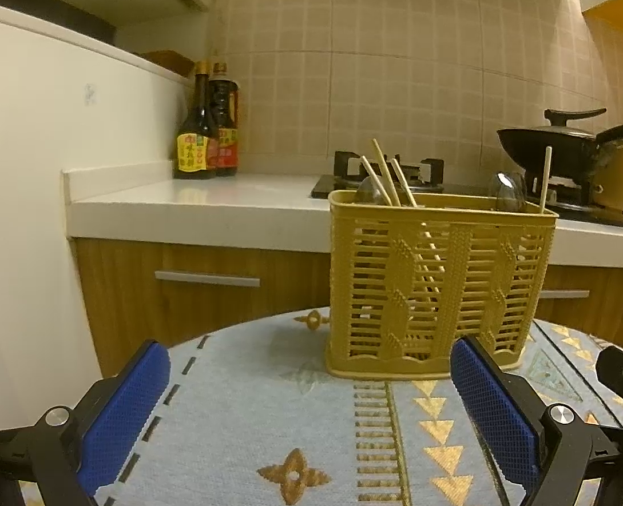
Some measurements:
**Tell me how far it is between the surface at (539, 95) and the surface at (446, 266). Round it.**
96 cm.

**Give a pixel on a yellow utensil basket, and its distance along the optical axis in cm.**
(439, 285), 24 cm

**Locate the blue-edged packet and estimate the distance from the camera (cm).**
Not in frame.

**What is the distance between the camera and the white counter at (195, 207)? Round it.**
39 cm.

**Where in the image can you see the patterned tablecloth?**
(253, 437)

